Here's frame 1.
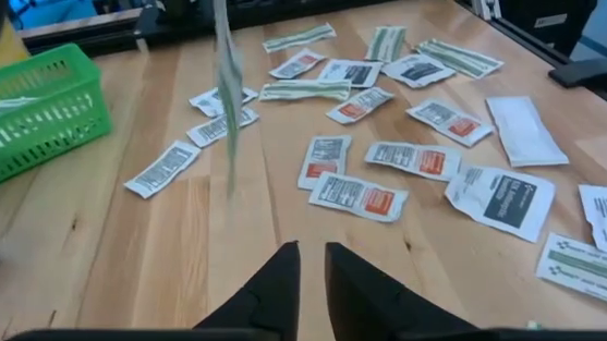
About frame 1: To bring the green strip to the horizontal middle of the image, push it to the left.
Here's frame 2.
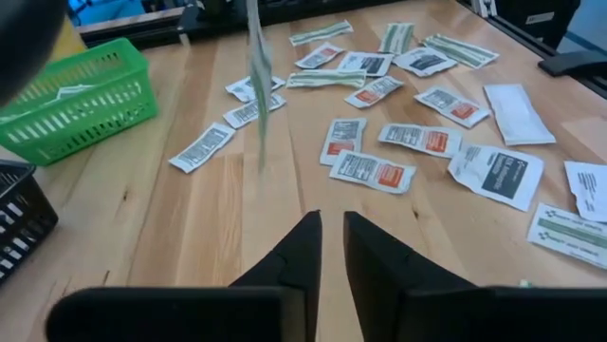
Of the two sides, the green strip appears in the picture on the right.
